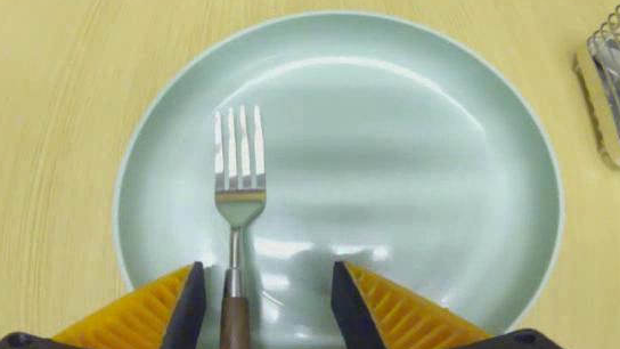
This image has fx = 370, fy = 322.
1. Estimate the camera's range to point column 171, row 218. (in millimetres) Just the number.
160
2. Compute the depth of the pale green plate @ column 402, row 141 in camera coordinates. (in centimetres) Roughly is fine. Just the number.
18
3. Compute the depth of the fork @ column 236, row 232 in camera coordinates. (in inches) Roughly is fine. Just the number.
6
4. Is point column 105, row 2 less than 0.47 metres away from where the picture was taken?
yes
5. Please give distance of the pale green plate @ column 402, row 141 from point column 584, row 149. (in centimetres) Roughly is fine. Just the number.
13
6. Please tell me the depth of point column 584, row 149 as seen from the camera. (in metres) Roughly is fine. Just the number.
0.18
